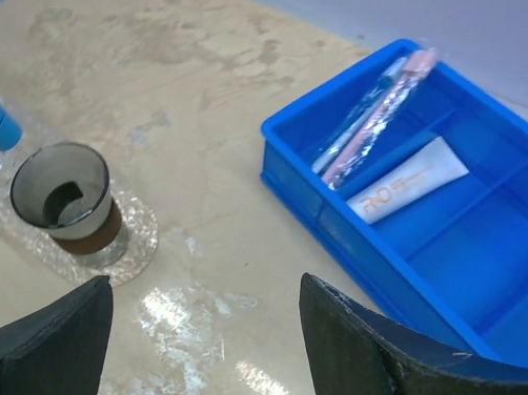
fingertips to the toothpaste at [434, 165], forward component along the approach axis only, in cm?

25.0 cm

how much further does the gripper need to advance to be level with the blue bin at [446, 264]
Measure in cm.

15.3 cm

Lateral offset, tool tip to the toothpaste at [434, 165], in cm?

Right by 23.9 cm

Lateral offset direction of the blue bin at [446, 264] relative to the TCP: left or right?

Right

